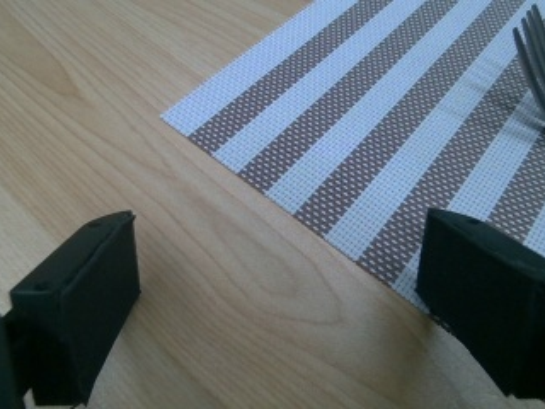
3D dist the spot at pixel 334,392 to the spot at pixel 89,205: 0.09 meters
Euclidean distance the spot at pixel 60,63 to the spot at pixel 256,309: 0.12 meters
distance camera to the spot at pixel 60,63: 0.14 meters
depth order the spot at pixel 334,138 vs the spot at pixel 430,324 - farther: the spot at pixel 334,138
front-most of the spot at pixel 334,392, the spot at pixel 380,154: the spot at pixel 334,392
